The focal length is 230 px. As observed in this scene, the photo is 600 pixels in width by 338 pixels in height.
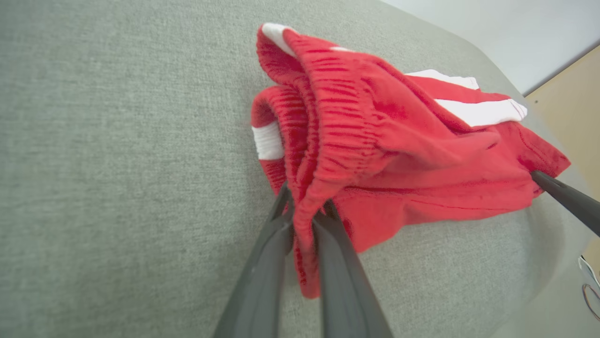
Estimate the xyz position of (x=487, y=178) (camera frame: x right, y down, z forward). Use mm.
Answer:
(146, 13, 174)

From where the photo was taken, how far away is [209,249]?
0.295 ft

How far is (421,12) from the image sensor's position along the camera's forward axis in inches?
23.65

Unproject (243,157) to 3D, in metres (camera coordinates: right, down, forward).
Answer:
(-0.027, -0.002, 0.112)

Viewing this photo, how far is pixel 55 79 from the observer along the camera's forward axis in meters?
0.093

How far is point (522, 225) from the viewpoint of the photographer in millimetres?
206

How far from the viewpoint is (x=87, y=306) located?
6.9 centimetres

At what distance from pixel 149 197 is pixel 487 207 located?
0.213 m

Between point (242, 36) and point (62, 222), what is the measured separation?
0.445 feet

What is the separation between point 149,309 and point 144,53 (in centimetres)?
11.6

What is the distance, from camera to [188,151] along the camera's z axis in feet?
0.336

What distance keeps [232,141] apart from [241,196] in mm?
28

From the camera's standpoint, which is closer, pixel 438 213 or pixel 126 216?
pixel 126 216

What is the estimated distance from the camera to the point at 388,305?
0.116 meters

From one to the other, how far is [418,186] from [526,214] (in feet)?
0.574

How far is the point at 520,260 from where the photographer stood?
0.605 ft

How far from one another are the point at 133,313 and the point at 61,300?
0.072 ft

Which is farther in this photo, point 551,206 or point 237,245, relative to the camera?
point 551,206

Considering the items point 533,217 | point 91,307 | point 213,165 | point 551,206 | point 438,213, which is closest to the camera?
point 91,307

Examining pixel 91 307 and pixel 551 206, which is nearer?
pixel 91 307

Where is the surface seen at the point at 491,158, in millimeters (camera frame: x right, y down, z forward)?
(153, -2, 178)

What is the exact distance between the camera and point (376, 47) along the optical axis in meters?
0.225

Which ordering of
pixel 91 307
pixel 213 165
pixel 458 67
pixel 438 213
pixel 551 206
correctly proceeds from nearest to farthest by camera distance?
1. pixel 91 307
2. pixel 213 165
3. pixel 438 213
4. pixel 551 206
5. pixel 458 67
